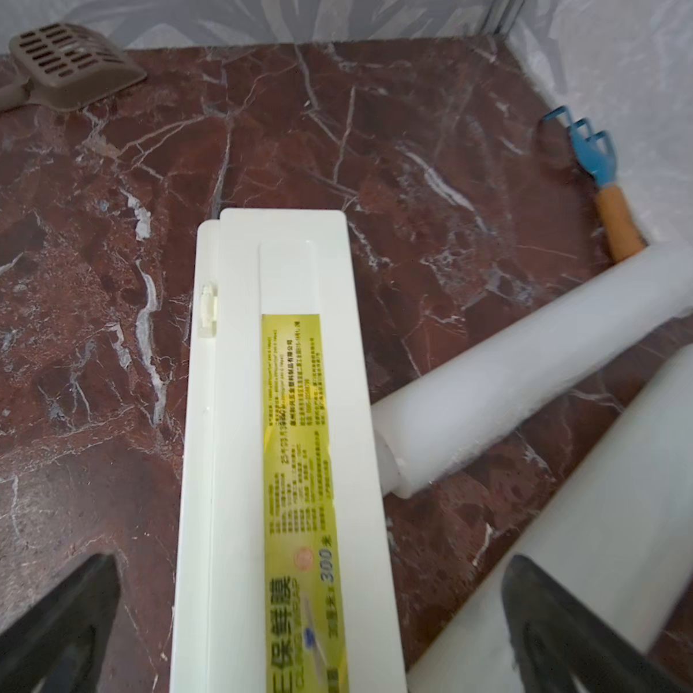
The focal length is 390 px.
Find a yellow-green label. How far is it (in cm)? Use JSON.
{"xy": [304, 631], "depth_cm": 15.0}
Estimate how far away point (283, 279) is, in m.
0.220
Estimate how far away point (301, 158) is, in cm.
37.5
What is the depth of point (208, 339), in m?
0.204
